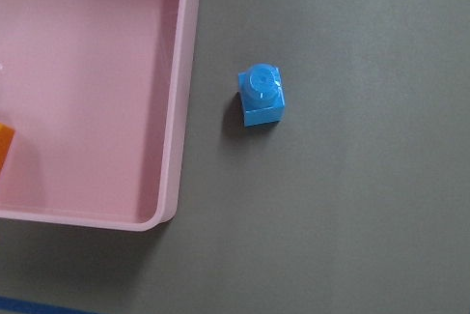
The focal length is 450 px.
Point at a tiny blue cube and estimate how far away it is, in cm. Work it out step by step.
Pixel: (261, 91)
Edges: (240, 97), (282, 90)
Size in pixels = sqrt((282 - 240)^2 + (97 - 90)^2) = 43 px
Physical size: about 3.1 cm
Depth = focal length * physical size / size in pixels = 450 * 3.1 / 43 = 32.4 cm
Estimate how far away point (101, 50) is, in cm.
36.9
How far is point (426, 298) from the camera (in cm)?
35.6
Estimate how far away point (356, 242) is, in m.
0.359
